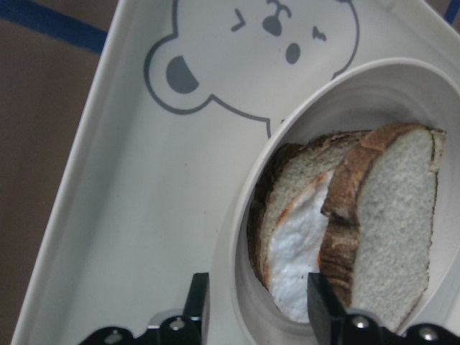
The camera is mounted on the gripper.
Along the tool axis, the bread at (379, 205) sits beyond the tool tip by 45 millimetres.
Seen from the wrist camera, the bread at (379, 205) sits off the gripper axis vertically, at 34 millimetres up.
Relative to the end effector, the bread at (379, 205) falls on the right.
